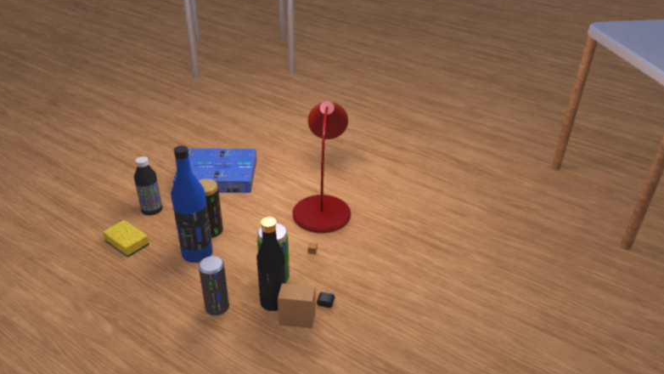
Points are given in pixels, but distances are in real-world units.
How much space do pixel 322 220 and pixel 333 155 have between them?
0.360 meters

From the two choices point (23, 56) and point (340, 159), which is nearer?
point (340, 159)

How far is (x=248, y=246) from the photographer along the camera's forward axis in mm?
1453

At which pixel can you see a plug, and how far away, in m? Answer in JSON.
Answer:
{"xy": [326, 299], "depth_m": 1.281}

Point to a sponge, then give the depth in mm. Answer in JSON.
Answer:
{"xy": [126, 238], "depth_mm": 1425}

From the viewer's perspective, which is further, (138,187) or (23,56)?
(23,56)

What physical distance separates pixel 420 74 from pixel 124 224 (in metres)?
1.374

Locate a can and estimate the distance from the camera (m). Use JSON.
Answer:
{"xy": [214, 286], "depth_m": 1.208}

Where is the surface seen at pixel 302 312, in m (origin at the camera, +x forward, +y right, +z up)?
(1.211, -0.062, -0.266)

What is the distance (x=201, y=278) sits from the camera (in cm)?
120.5

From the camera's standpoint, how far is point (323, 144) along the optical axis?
1.479 metres

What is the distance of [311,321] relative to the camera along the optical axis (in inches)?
48.22

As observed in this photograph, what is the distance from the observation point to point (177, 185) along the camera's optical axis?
1.292m

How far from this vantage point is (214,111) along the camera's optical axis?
2.044 m

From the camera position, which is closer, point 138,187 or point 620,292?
point 620,292

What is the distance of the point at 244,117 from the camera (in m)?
2.012

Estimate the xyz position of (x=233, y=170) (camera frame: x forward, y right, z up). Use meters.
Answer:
(1.662, -0.284, 0.048)

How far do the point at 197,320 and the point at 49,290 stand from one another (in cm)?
36.2

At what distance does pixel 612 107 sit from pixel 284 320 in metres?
1.589

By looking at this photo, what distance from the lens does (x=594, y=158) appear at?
6.003 ft

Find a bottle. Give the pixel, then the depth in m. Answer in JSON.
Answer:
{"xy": [190, 211], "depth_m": 1.313}
